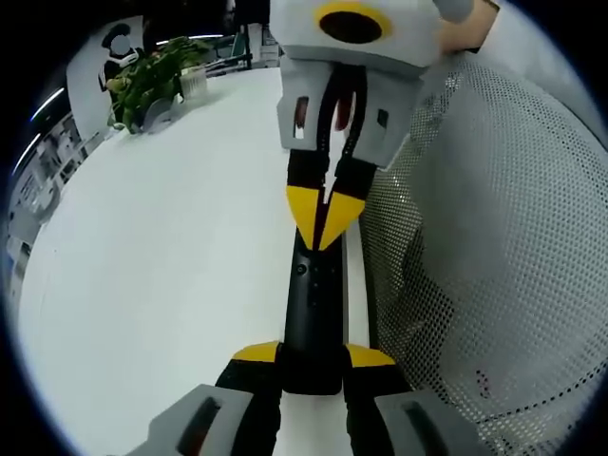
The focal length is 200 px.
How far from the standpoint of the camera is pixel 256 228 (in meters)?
0.186

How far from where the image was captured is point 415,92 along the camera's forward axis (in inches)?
3.11

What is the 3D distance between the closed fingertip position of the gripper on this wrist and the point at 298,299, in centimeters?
2.1

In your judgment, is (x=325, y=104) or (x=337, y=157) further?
(x=337, y=157)

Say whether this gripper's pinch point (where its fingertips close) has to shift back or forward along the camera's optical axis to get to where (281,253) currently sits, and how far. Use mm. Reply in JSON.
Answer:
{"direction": "forward", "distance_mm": 48}

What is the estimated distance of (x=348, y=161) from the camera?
0.115 meters

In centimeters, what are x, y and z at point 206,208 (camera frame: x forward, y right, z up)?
(19.8, -12.0, 4.0)

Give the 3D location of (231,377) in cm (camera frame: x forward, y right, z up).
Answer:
(6.4, -3.4, -5.4)

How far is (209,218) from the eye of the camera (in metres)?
0.191

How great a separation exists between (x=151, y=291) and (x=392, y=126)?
23.6 centimetres

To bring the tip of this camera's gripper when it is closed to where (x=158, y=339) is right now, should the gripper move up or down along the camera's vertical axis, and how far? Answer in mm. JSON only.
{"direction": "down", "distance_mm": 31}

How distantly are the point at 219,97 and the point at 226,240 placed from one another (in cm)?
60.8

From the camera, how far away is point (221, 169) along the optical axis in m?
0.237

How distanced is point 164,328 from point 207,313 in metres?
0.047

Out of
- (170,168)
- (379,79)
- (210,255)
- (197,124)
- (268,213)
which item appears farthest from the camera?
(197,124)

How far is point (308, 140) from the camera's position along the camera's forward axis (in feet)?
0.365

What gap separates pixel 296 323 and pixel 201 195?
18.5cm

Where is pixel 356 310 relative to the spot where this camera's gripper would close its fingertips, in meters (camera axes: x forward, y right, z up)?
(0.021, 0.035, 0.000)

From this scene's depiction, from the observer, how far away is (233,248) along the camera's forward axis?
0.565ft

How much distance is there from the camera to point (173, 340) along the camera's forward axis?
121 mm

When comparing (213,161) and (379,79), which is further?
(213,161)

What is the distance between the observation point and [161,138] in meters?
0.318

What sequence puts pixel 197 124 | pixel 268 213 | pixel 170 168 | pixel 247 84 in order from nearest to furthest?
pixel 268 213
pixel 170 168
pixel 197 124
pixel 247 84

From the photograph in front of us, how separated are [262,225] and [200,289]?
8.3 centimetres

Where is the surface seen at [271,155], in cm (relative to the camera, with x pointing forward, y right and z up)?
(25.6, -6.0, 12.4)

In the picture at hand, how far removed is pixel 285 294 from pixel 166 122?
1.969 feet
